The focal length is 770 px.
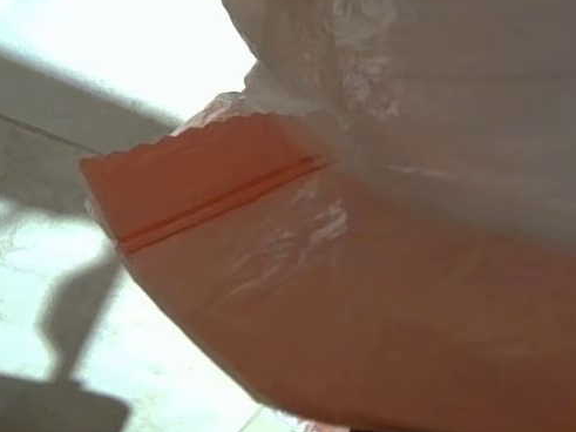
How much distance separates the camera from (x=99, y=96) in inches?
15.51

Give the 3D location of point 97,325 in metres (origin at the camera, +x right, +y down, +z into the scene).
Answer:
(-0.111, 0.065, 0.504)

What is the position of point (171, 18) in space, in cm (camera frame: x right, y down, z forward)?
(-5.3, -9.3, 36.8)

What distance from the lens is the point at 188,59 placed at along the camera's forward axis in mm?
384

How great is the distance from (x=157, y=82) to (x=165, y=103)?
1.3 centimetres

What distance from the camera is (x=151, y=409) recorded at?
568mm

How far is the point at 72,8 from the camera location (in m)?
0.361

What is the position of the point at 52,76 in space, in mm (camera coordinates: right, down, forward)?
(-108, -67, 384)

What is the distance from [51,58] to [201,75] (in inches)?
2.64

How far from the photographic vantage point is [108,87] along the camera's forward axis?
39.1 centimetres

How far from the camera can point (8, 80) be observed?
38.4 centimetres

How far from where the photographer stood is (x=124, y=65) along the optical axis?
1.257 feet

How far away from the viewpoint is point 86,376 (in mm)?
536

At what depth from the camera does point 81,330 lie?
505 mm
